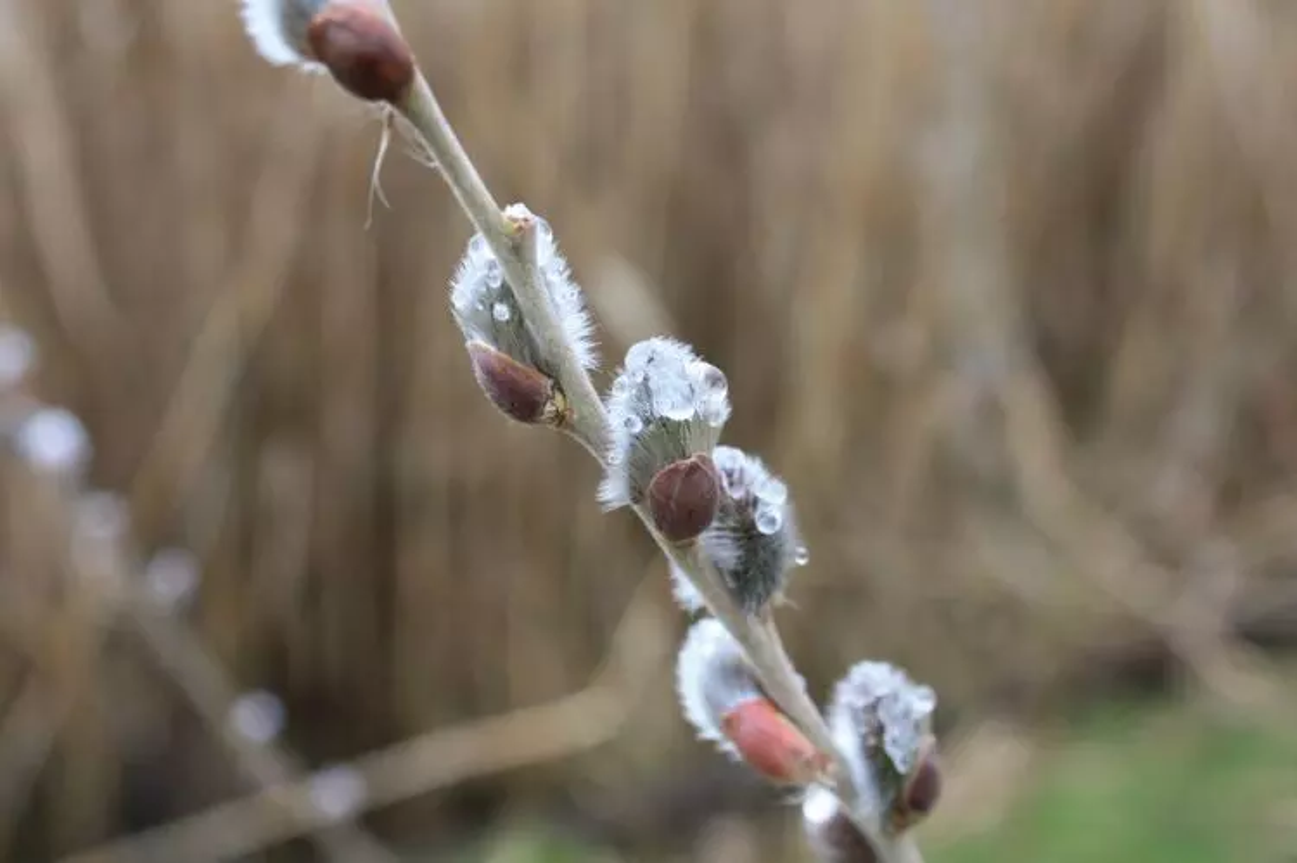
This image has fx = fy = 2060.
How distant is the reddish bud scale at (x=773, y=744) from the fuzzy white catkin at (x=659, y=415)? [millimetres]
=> Just about 32 mm.
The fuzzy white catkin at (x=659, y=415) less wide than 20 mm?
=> yes
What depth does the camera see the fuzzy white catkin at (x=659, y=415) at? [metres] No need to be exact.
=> 0.15 m from the camera.
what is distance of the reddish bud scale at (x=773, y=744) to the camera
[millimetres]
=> 163 mm from the camera.
